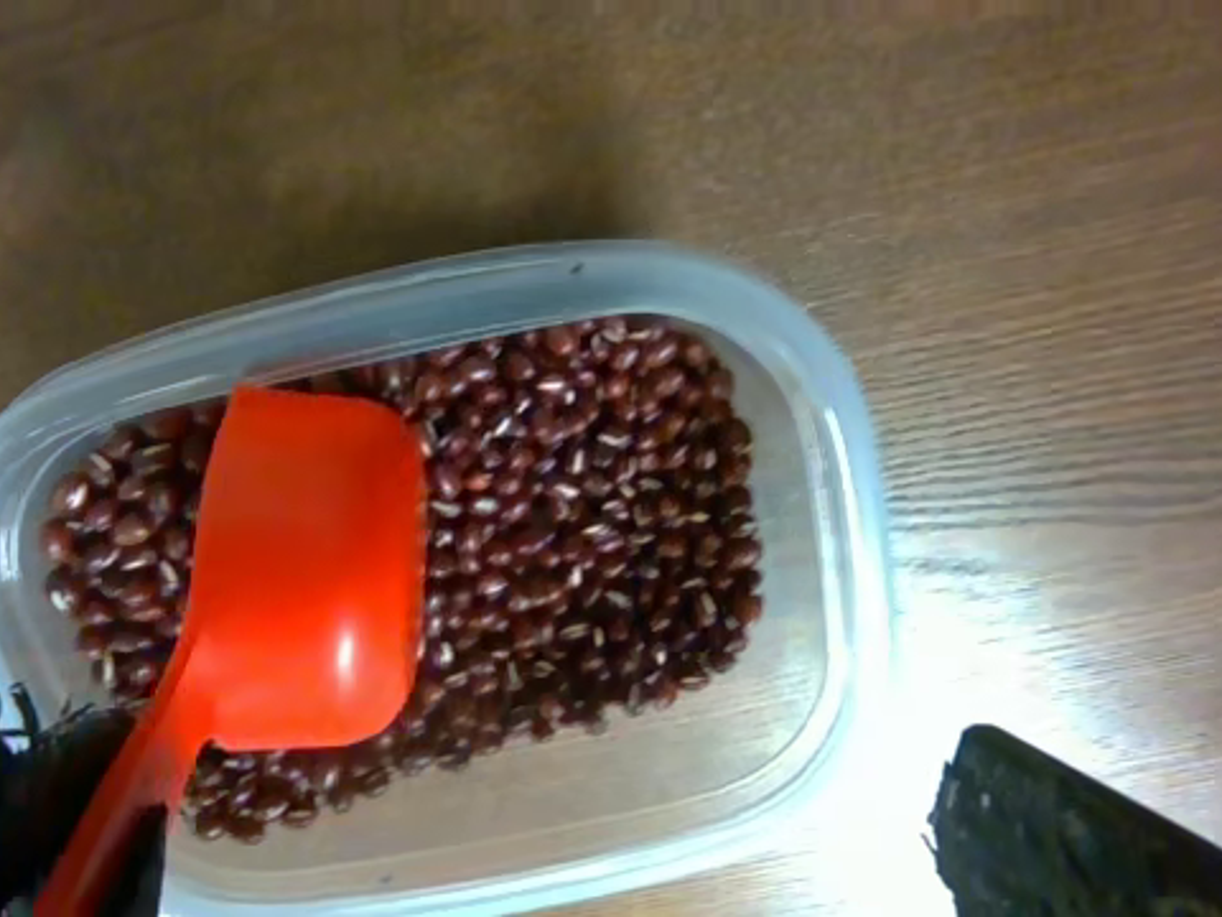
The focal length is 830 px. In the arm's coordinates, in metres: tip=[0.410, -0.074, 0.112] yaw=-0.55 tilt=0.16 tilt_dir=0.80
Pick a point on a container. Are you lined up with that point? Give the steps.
Container: pixel (581, 816)
Going straight down, the gripper lands at: (543, 518)
Gap right in the picture ≈ 0.011 m
Gap up in the picture ≈ -0.102 m
Picture right, in the arm's axes = (cos(yaw), sin(yaw)) = (cos(-0.55), sin(-0.55)) = (0.853, -0.523)
Picture up, in the arm's axes = (-sin(yaw), cos(yaw)) = (0.523, 0.853)
Move = gap right × picture right + gap up × picture up = 0.011 × (0.853, -0.523) + (-0.102) × (0.523, 0.853) = (-0.044, -0.093) m
Target = tip + move = (0.410, -0.074) + (-0.044, -0.093) = (0.366, -0.167) m
Distance to move = √((-0.044)² + (-0.093)²) = 0.103 m
Lined up (within 0.02 m)? 0.103 ≥ 0.02, so no
